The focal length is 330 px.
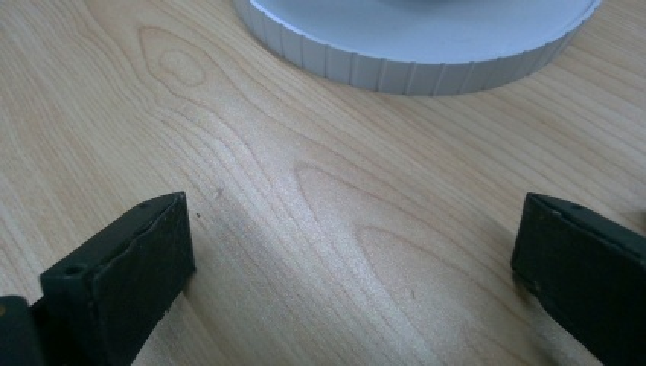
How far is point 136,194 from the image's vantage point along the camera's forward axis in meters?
0.10

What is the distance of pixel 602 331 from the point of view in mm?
62

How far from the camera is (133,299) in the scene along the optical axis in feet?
0.20

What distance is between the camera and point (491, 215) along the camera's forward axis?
3.99 inches

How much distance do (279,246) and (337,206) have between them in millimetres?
21

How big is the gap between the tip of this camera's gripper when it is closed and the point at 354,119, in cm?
3.0

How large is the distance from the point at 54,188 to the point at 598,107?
0.625 feet

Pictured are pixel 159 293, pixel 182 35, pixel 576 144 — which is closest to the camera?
pixel 159 293

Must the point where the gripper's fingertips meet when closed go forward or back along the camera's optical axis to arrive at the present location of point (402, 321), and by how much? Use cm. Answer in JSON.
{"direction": "back", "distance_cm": 2.5}

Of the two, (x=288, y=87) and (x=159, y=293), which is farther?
(x=288, y=87)

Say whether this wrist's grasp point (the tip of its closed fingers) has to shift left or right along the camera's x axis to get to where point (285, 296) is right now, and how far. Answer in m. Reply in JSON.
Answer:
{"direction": "left", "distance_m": 0.019}

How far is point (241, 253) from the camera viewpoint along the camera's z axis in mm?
96

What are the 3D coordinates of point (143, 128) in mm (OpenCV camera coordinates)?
(-63, -19, 117)

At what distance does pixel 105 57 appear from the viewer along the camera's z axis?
0.437 ft

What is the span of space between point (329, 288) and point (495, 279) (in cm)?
4.7

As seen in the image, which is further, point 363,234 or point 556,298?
point 363,234

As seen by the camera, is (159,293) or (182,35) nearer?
(159,293)

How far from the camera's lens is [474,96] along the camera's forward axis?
0.402 feet

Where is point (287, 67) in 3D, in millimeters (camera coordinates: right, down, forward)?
(-14, -45, 130)

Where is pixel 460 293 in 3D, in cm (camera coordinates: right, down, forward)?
(3.8, 3.1, 9.1)

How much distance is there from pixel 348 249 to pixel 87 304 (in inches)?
2.49

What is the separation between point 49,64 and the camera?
0.431 ft

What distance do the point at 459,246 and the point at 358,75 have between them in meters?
0.07

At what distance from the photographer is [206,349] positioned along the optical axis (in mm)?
85

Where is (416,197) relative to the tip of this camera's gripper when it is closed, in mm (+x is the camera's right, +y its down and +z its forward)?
(21, -2, -8)

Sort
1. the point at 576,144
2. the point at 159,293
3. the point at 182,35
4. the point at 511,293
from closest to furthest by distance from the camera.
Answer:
the point at 159,293
the point at 511,293
the point at 576,144
the point at 182,35

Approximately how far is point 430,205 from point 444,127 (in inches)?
1.22
